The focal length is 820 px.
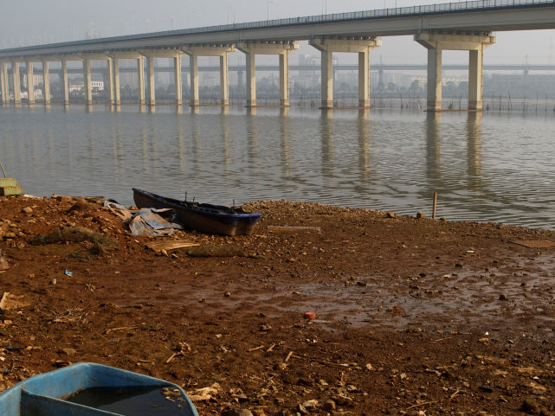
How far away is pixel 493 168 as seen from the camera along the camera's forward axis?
4336 cm

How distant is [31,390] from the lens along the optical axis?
25.5 feet

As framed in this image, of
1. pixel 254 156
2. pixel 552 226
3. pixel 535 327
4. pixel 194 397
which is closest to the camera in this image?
pixel 194 397

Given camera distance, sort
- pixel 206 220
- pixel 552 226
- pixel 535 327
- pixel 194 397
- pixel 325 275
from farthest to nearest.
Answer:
pixel 552 226 → pixel 206 220 → pixel 325 275 → pixel 535 327 → pixel 194 397

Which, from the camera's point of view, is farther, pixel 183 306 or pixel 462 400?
pixel 183 306

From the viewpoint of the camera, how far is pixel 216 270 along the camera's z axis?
55.0ft

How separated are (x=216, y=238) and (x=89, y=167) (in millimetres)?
27590

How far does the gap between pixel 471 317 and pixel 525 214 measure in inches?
608

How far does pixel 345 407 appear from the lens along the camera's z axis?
927 centimetres

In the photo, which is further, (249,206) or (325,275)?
(249,206)

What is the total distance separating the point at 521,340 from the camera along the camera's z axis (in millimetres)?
11950

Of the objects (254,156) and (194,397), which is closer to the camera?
(194,397)

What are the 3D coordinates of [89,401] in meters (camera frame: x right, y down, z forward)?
(-1.88, 1.95, 8.23)

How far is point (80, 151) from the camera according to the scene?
2221 inches

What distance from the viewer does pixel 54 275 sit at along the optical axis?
15.6 metres

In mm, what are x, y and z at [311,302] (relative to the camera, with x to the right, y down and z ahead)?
(594, 1650, 14280)

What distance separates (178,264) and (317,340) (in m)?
5.99

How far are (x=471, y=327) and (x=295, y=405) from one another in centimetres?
438

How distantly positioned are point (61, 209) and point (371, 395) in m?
12.8

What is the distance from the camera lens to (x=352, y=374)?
34.1 feet

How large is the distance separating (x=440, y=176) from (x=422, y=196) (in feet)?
24.3

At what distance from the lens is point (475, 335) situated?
12209 mm

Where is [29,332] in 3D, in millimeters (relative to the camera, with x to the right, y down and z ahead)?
(-3545, 1795, 11895)
